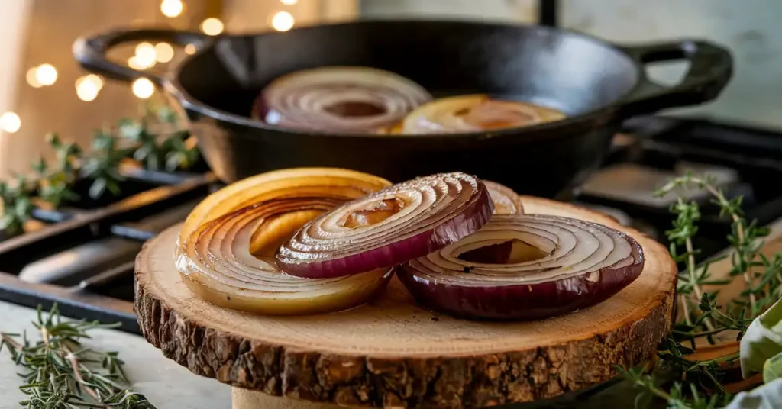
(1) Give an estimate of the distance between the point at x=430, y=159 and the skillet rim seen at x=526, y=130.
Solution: 1.7 inches.
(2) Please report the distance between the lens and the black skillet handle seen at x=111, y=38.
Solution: 30.8 inches.
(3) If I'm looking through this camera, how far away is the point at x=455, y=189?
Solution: 21.5 inches.
